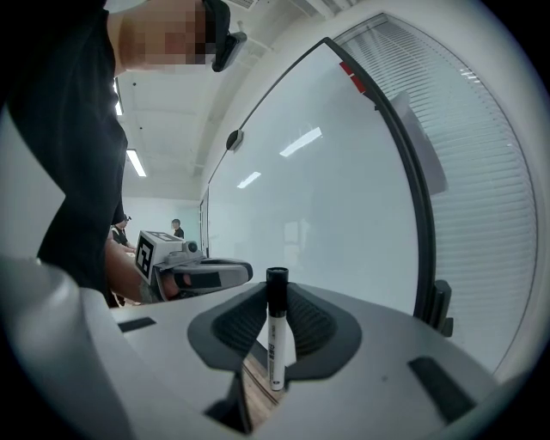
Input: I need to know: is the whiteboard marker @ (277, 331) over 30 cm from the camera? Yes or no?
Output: no
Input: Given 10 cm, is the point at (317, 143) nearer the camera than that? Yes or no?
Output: no
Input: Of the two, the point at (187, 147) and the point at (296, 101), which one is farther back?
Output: point at (187, 147)
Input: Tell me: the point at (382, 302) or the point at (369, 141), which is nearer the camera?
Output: point at (382, 302)
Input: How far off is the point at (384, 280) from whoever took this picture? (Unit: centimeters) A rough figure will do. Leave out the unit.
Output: 14
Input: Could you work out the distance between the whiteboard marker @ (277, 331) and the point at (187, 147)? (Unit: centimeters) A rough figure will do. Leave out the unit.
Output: 387
